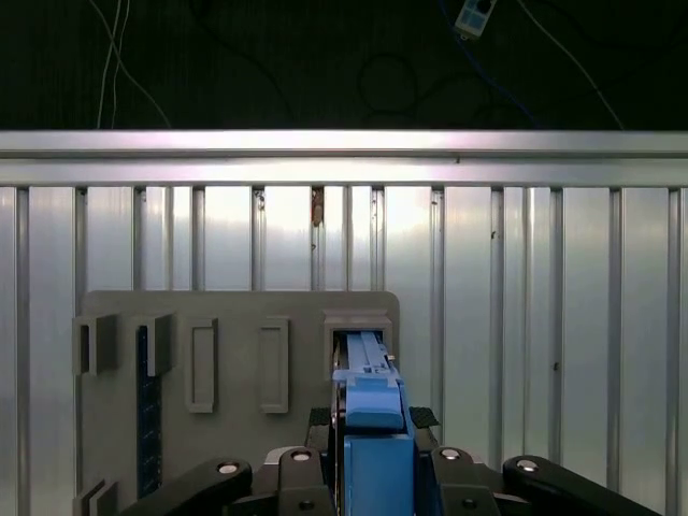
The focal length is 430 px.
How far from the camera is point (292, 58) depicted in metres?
1.068

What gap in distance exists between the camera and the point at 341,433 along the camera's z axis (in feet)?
0.442

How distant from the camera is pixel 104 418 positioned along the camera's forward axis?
27.5cm

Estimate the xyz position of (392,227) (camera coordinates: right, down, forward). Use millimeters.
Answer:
(34, -23, 281)

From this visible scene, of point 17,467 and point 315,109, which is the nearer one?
point 17,467

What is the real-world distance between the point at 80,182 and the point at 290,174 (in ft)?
0.464

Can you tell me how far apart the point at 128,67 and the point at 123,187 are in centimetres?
99.8

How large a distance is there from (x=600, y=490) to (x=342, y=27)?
1161mm

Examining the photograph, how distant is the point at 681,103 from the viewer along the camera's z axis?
1054 mm

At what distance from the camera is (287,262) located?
28.1 cm

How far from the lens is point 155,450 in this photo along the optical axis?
0.267 meters

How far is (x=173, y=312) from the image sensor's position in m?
0.273

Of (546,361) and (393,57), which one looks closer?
(546,361)

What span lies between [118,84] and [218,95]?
10.27 inches

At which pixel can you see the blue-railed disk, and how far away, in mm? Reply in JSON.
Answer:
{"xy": [371, 431], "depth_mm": 126}

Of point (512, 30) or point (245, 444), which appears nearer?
point (245, 444)

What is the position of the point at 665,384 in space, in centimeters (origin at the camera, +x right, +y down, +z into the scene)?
(21.4, 8.0, 27.8)

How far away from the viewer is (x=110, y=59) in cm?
107.7
